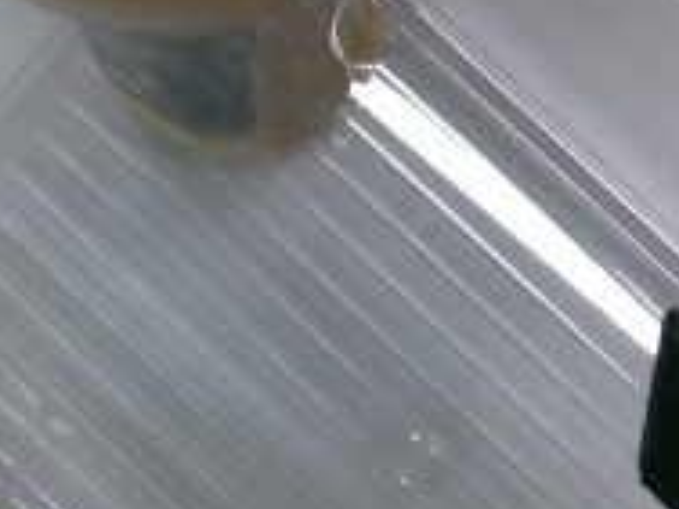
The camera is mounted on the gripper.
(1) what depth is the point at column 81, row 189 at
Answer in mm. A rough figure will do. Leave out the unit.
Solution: 179
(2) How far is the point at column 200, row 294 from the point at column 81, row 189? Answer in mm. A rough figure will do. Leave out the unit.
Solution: 37
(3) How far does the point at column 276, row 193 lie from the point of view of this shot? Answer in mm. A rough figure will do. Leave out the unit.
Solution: 181
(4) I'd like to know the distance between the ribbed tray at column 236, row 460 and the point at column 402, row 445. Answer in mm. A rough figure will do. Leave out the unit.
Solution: 39
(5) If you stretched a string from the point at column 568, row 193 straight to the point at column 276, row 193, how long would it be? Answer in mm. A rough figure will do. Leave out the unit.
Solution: 66
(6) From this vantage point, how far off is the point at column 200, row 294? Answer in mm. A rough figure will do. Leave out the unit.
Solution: 180
